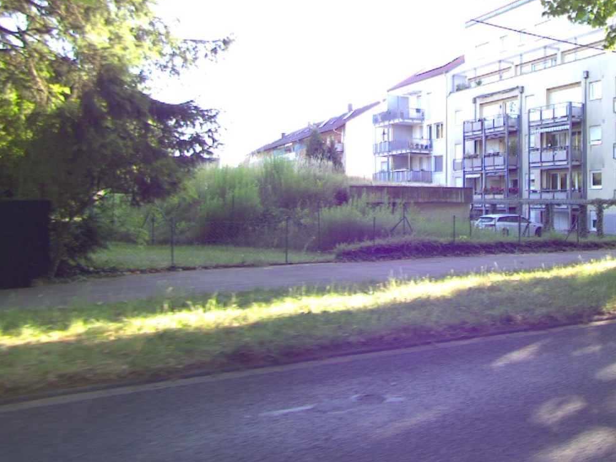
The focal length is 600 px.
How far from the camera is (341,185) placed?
2132cm

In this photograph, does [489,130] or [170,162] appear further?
[489,130]

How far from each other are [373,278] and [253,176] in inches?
413

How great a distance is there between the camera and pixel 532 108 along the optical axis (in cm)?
3918

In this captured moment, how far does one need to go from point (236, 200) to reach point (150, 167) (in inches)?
239

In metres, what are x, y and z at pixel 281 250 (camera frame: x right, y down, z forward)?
(-0.68, 0.52, 17.24)

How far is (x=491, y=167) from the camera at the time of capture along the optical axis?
4402 centimetres

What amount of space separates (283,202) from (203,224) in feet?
9.49

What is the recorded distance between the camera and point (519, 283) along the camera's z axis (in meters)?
9.07

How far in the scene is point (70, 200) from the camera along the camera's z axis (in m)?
13.4

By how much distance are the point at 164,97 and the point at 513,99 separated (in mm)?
35824

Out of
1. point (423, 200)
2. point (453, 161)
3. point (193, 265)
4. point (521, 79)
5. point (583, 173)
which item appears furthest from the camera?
point (453, 161)

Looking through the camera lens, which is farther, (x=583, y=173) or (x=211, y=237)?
(x=583, y=173)

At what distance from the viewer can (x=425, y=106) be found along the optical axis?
179 feet

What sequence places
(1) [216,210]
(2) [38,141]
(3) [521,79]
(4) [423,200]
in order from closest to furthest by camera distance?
(2) [38,141]
(1) [216,210]
(4) [423,200]
(3) [521,79]

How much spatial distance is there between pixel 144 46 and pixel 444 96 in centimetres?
4232

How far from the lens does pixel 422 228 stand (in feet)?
60.7

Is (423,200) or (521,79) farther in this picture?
(521,79)

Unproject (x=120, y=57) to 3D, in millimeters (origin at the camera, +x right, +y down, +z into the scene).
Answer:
(-3063, -2765, 10320)

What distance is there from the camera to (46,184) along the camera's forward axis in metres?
15.5

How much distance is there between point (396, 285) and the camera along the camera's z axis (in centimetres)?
917

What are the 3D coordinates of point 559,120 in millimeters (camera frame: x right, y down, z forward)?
(16279, -6803, 37028)

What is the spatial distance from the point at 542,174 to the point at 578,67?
750 centimetres
